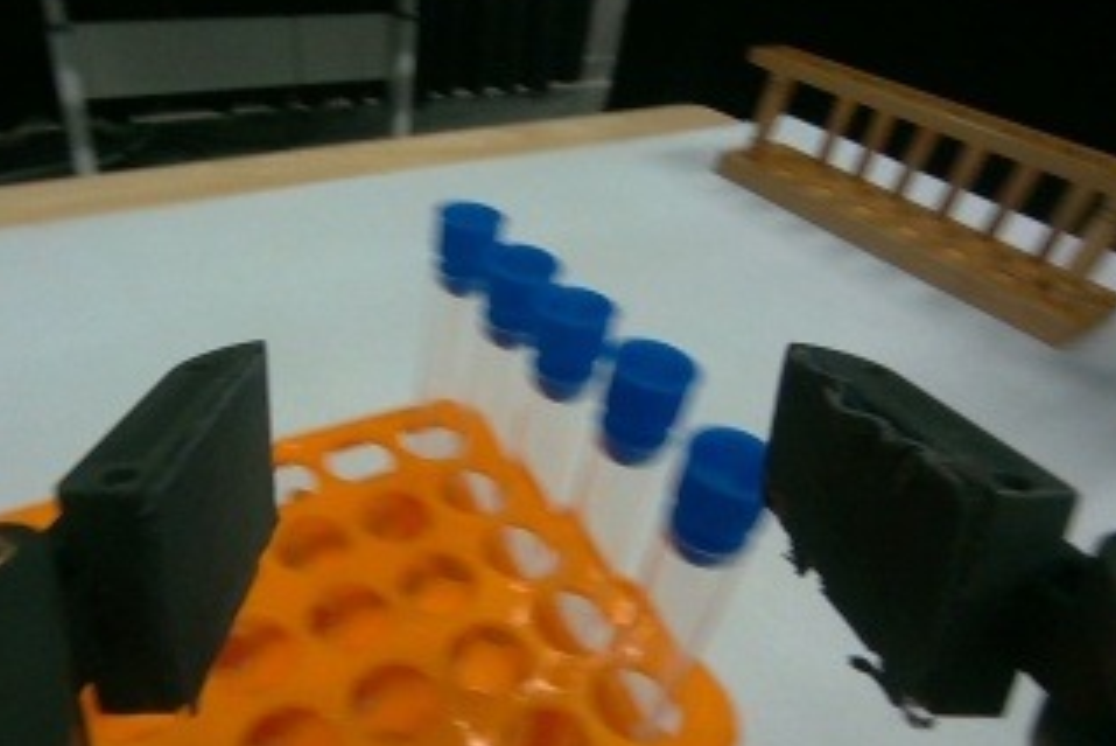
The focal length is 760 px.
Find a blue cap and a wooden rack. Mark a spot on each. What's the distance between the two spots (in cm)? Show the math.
Blue cap: pixel (715, 509), depth ≈ 11.6 cm
Wooden rack: pixel (1040, 292), depth ≈ 41.1 cm
Gap in the image plane ≈ 28.8 cm
Depth gap = 41.1 - 11.6 = 29.5 cm
Straight-line distance = √(gap in the image plane² + depth gap²) = √(28.8² + 29.5²) = 41.2 cm
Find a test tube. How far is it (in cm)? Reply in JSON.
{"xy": [470, 222], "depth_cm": 18.0}
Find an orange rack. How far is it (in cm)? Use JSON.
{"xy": [449, 656], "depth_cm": 16.4}
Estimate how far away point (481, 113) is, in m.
2.461
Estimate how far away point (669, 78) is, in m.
1.439
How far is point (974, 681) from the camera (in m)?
0.073
